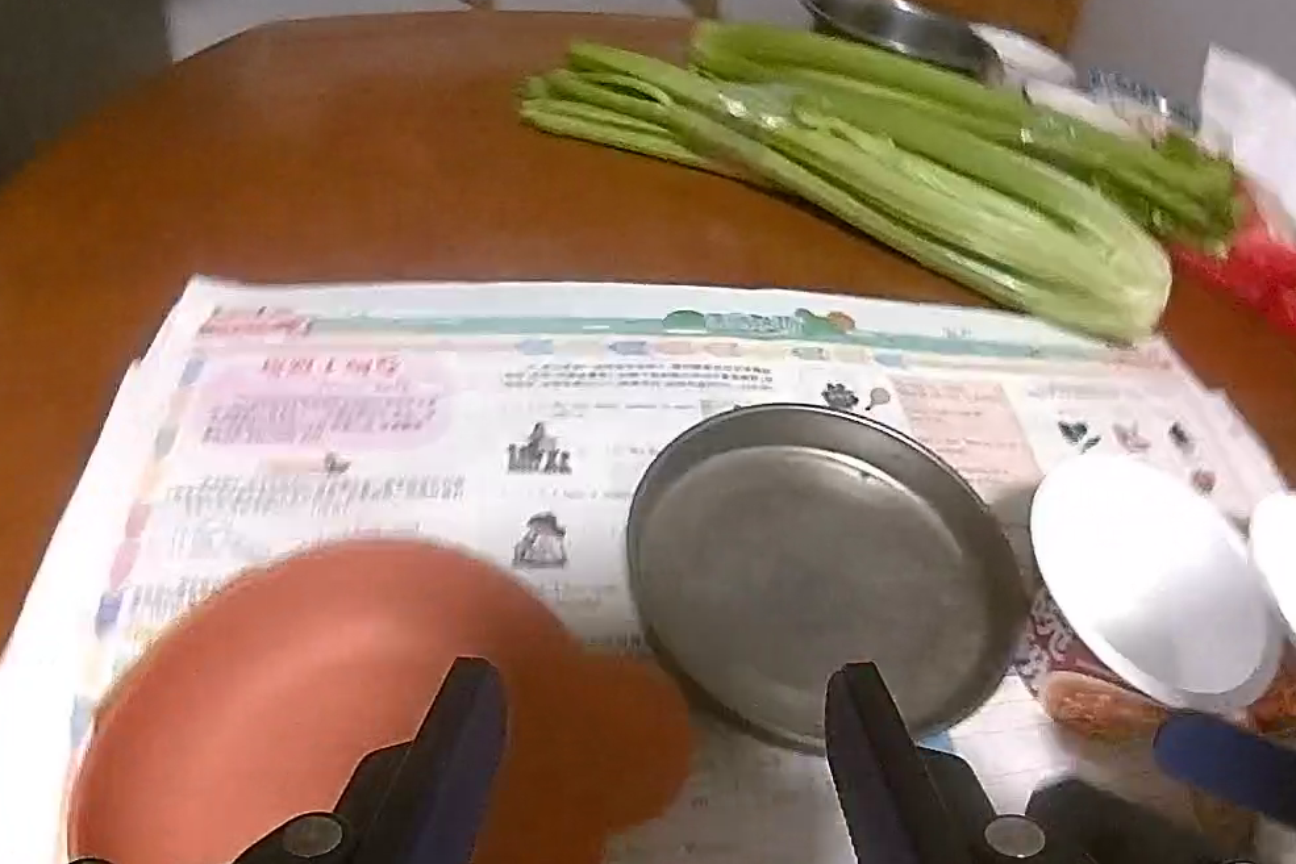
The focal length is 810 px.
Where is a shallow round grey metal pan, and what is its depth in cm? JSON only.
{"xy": [794, 541], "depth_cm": 29.0}
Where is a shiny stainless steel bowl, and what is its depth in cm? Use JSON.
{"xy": [867, 17], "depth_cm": 60.2}
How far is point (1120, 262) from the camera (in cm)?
38.3
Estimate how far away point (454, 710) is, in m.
0.104
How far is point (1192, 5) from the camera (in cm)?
88.3
